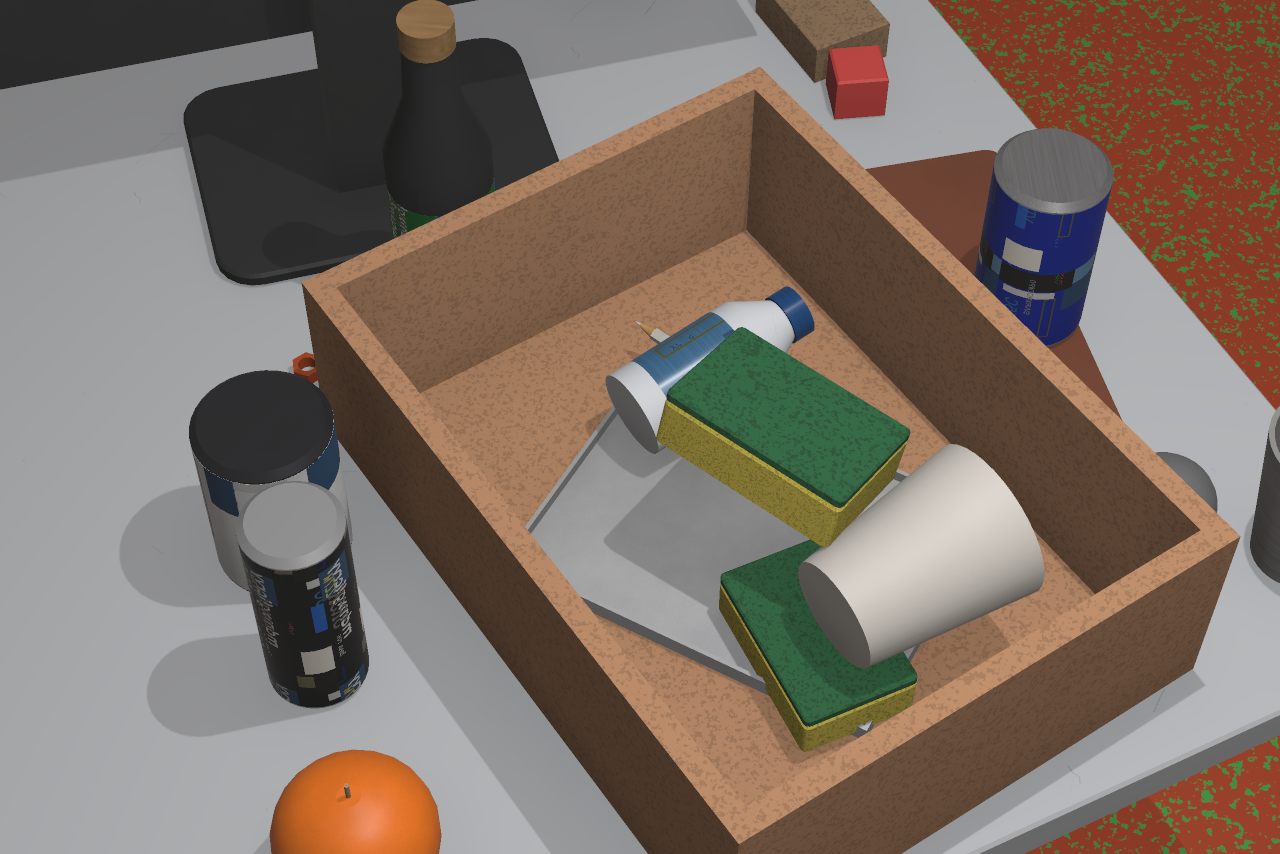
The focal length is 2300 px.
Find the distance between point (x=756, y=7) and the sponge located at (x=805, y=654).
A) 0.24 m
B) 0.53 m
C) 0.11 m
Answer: B) 0.53 m
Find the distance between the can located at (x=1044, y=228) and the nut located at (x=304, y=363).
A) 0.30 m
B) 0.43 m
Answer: B) 0.43 m
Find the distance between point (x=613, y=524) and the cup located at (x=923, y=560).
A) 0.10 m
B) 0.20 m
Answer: B) 0.20 m
